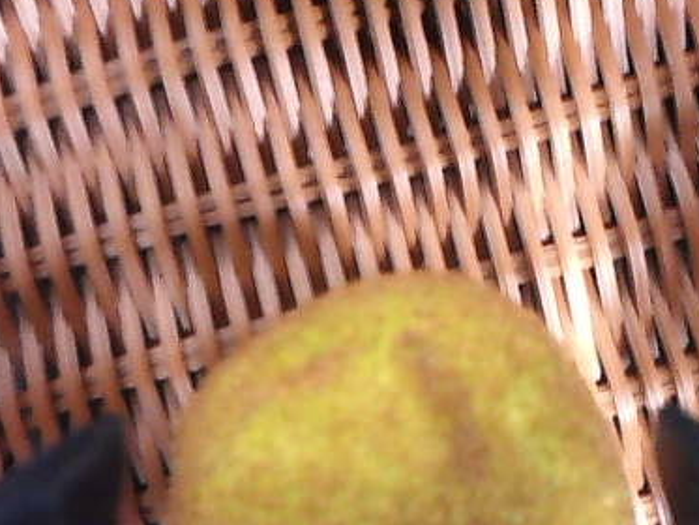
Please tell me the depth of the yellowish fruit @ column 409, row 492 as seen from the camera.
92 mm
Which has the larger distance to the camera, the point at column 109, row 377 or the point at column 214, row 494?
The point at column 109, row 377
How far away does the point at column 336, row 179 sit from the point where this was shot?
134 mm
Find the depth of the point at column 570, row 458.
95 mm
